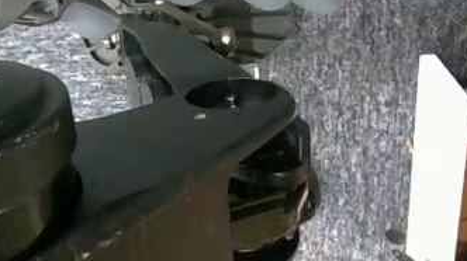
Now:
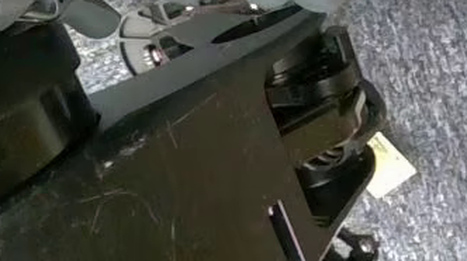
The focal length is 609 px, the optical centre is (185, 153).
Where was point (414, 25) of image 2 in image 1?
[358, 77]
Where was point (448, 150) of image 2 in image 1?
[353, 194]
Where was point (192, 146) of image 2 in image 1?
[157, 237]
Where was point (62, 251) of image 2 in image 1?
out of view
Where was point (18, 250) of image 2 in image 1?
out of view
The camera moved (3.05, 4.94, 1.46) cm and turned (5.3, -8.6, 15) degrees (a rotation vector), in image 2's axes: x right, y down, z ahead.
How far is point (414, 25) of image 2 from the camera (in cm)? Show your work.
In image 1: (358, 77)
Lens distortion: small
Corrected for the turn = (358, 77) rotated by (-5.3, 8.6, -15) degrees = (439, 75)
Shift in y = 75 - 25 = 50 px
Pixels from centre = 75 - 153 = -78 px
Depth = (focal length · move down - pixels from centre · move ahead) / shift = (609 · 4.94 - (-78) · 1.46) / 50 = (3008.46 - (-113.88)) / 50 = 3122.34 / 50 = 62.4 cm
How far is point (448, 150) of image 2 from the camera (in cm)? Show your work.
In image 1: (353, 194)
Lens distortion: small
Corrected for the turn = (353, 194) rotated by (-5.3, 8.6, -15) degrees = (470, 194)
Shift in y = 194 - 150 = 44 px
Pixels from centre = 194 - 153 = 41 px
Depth = (focal length · move down - pixels from centre · move ahead) / shift = (609 · 4.94 - 41 · 1.46) / 44 = (3008.46 - 59.86) / 44 = 2948.6 / 44 = 67.0 cm
